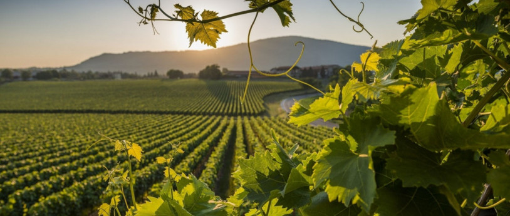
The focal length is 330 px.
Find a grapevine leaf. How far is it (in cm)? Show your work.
Pixel: (437, 169)
Edges: (386, 159), (483, 181)
Span in the image = sqrt((483 - 386)^2 + (181 - 159)^2) = 99 px
True span ≈ 15.7 cm
Distance = focal length * true span / span in the image = 330 * 15.7 / 99 = 52.3 cm
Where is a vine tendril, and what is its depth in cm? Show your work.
Pixel: (270, 74)
Edges: (248, 52), (323, 92)
Span in the image = sqrt((323 - 248)^2 + (92 - 52)^2) = 85 px
True span ≈ 14.2 cm
Distance = focal length * true span / span in the image = 330 * 14.2 / 85 = 55.1 cm
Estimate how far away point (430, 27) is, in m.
0.553
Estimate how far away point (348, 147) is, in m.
0.536
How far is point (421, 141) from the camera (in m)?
0.533
